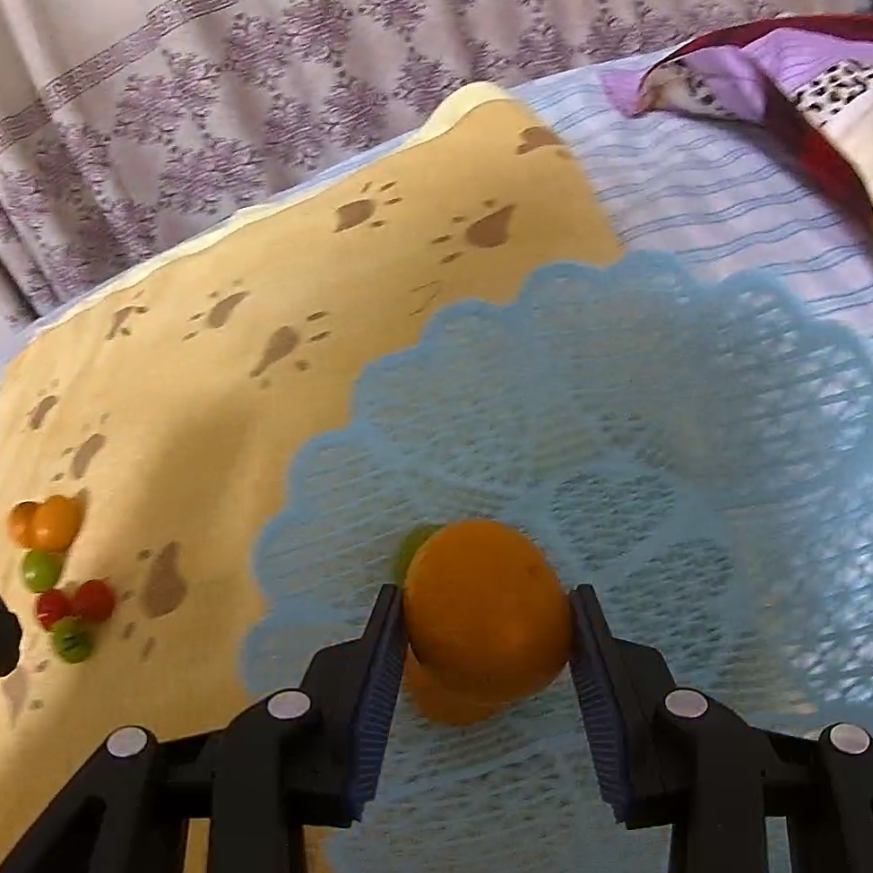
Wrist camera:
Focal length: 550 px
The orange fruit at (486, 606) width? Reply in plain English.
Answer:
The real width of the orange fruit at (486, 606) is roughly 33 mm.
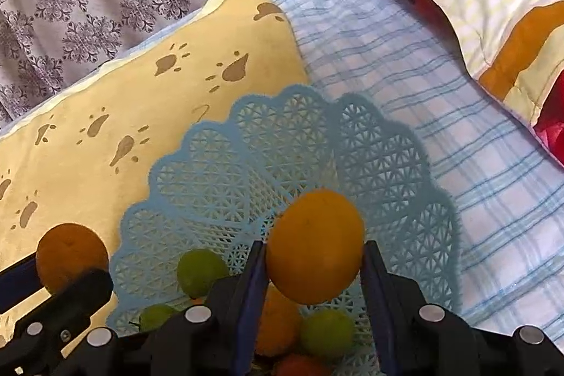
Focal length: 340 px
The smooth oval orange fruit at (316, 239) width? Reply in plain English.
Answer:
The real width of the smooth oval orange fruit at (316, 239) is roughly 39 mm.
